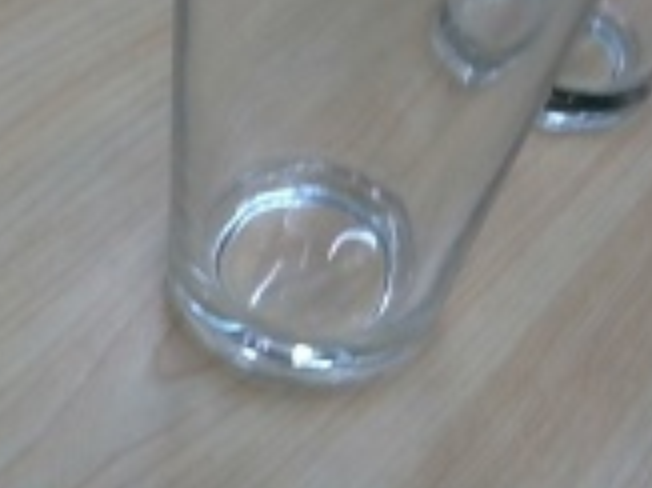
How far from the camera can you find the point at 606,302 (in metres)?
0.202

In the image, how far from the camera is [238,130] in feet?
0.445

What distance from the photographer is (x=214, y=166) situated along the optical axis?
0.143 metres

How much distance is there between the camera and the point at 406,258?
0.501 ft

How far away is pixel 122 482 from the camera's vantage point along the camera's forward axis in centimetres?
15.0

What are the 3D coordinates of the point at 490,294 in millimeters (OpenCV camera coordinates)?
(35, 12, 197)

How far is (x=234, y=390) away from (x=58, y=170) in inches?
2.80

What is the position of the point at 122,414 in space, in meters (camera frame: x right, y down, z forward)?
(-0.039, 0.032, 0.159)

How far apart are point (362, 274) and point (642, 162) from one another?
0.380ft

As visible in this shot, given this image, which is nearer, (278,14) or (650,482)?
(278,14)

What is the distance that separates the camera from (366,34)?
121 millimetres

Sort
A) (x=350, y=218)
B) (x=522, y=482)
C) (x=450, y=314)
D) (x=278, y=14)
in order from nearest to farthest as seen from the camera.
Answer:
(x=278, y=14) < (x=350, y=218) < (x=522, y=482) < (x=450, y=314)

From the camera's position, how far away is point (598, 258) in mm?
211

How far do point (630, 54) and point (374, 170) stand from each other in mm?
121

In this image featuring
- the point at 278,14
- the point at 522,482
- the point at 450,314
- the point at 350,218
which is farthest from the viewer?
the point at 450,314

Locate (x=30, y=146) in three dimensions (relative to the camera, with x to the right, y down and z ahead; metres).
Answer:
(-0.071, -0.023, 0.202)

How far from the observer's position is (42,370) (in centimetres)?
16.2

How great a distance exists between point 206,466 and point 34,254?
0.202 ft

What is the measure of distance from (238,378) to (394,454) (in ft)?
0.110

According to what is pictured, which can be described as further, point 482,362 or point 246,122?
point 482,362

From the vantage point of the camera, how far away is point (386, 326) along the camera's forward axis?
0.164 meters

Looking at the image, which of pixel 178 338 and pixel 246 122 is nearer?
pixel 246 122
